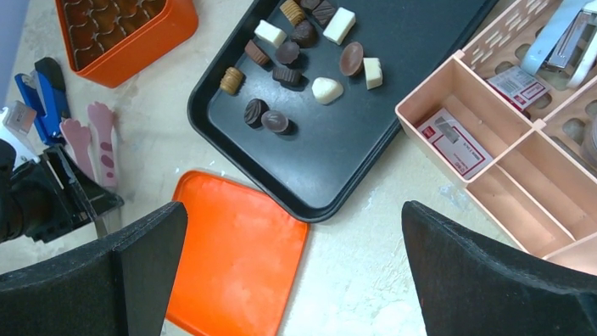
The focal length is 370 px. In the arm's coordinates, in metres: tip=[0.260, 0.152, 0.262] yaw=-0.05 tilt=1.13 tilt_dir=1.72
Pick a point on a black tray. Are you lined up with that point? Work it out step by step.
Black tray: pixel (421, 2)
Spot straight below the gripper: (388, 228)
Offset right in the picture ≈ 0.048 m
Offset up in the picture ≈ 0.241 m
Picture right, in the arm's axes = (cos(yaw), sin(yaw)) = (cos(-0.05), sin(-0.05)) = (0.999, -0.050)
Picture up, in the arm's axes = (-sin(yaw), cos(yaw)) = (0.050, 0.999)
Move = offset right · picture right + offset up · picture up = 0.048 · (0.999, -0.050) + 0.241 · (0.050, 0.999) = (0.060, 0.238) m
Target = tip + move = (0.260, 0.152) + (0.060, 0.238) = (0.320, 0.390) m
Distance to move = √(0.060² + 0.238²) = 0.245 m
Lined up (within 0.02 m)? 0.245 ≥ 0.02, so no
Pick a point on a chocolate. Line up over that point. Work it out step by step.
Chocolate: pixel (354, 53)
Spot straight below the gripper: (388, 228)
Offset right in the picture ≈ -0.023 m
Offset up in the picture ≈ 0.184 m
Picture right, in the arm's axes = (cos(yaw), sin(yaw)) = (cos(-0.05), sin(-0.05)) = (0.999, -0.050)
Picture up, in the arm's axes = (-sin(yaw), cos(yaw)) = (0.050, 0.999)
Move = offset right · picture right + offset up · picture up = -0.023 · (0.999, -0.050) + 0.184 · (0.050, 0.999) = (-0.014, 0.185) m
Target = tip + move = (0.260, 0.152) + (-0.014, 0.185) = (0.246, 0.337) m
Distance to move = √((-0.014)² + 0.185²) = 0.186 m
Lined up before moving (within 0.02 m)? 0.186 ≥ 0.02, so no
